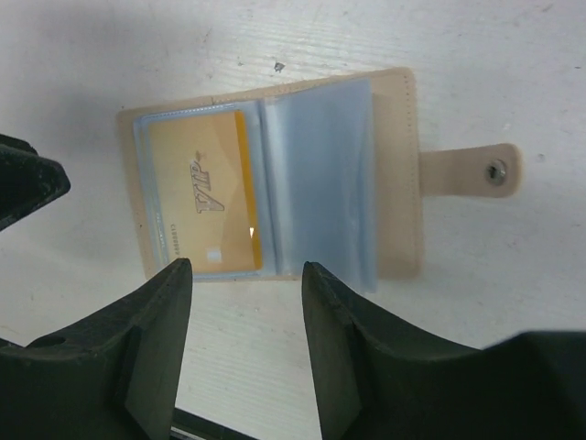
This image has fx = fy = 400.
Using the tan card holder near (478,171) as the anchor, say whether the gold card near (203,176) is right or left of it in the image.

left

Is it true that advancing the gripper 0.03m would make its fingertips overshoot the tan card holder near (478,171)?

nope

